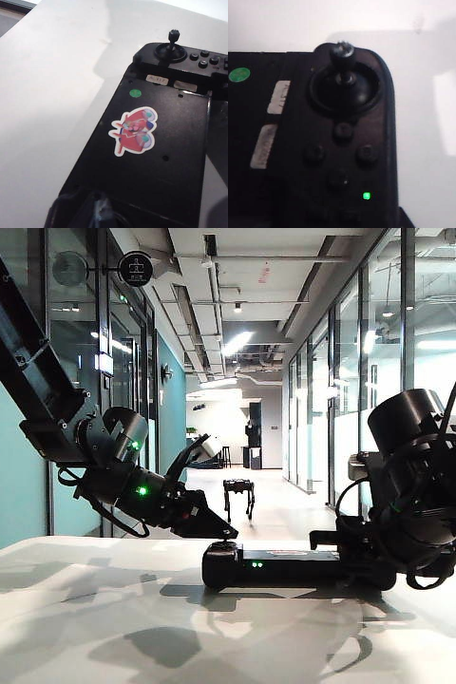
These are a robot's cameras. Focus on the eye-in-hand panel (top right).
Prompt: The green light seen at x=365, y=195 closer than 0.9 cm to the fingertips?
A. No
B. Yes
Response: A.

